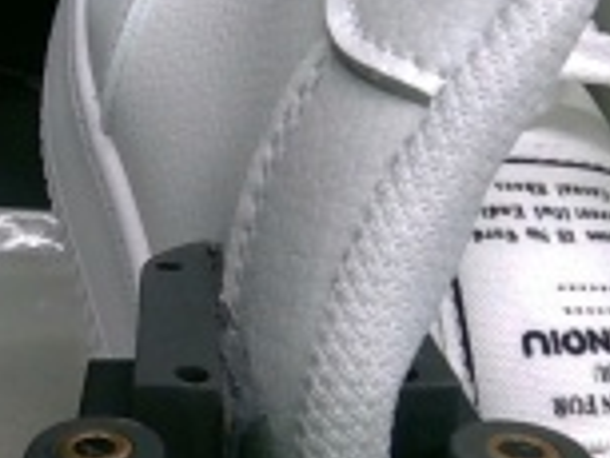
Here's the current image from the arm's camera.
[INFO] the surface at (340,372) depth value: 7.8 cm
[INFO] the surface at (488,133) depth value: 8.0 cm
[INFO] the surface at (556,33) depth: 8.2 cm
